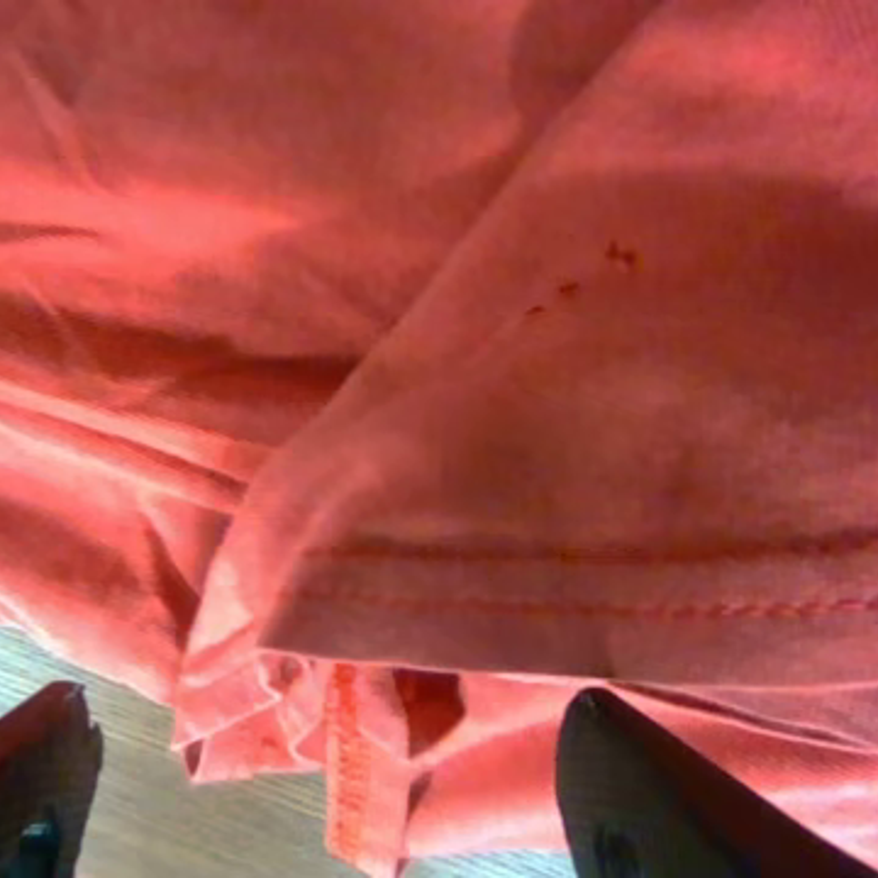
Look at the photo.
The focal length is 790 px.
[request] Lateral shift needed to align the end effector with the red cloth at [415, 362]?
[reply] With respect to the gripper tips, the lateral displacement of the red cloth at [415, 362] is 1.3 centimeters to the right.
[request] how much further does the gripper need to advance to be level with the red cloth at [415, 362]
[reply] Along the tool axis, the red cloth at [415, 362] sits beyond the tool tip by 3.4 centimeters.
